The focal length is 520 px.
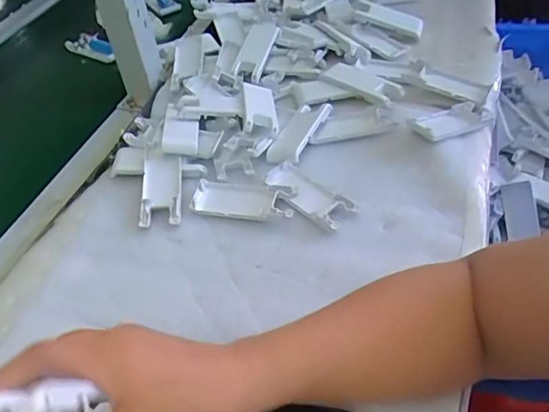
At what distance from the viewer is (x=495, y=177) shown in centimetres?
67.6

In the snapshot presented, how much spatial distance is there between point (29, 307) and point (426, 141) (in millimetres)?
406

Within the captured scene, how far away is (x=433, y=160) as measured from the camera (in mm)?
530

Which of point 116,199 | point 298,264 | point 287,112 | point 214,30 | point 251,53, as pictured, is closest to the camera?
point 298,264

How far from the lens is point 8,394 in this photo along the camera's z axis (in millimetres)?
249

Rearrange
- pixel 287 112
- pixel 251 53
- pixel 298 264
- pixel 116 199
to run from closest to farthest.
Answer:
1. pixel 298 264
2. pixel 116 199
3. pixel 287 112
4. pixel 251 53

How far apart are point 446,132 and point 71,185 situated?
1.333ft

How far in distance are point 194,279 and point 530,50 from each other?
645 mm

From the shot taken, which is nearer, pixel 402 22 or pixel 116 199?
pixel 116 199

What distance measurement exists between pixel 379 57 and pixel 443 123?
0.577 ft

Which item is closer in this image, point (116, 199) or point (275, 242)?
point (275, 242)

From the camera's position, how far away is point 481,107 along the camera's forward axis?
23.03 inches

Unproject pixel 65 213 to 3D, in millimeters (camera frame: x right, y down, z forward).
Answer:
(-212, 8, 534)

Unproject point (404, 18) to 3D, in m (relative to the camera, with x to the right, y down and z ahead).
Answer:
(0.181, -0.262, 0.730)

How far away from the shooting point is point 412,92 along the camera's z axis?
0.62 meters

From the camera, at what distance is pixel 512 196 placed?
66.0 centimetres

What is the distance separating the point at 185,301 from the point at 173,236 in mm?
75

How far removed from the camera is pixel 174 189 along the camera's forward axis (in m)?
0.53

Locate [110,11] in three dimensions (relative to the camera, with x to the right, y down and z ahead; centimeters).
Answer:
(-19.1, -22.6, 61.3)

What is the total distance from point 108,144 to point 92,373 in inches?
15.96

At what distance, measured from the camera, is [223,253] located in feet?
1.58

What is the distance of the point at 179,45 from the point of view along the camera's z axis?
2.389 ft

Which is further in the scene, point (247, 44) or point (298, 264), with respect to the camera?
point (247, 44)
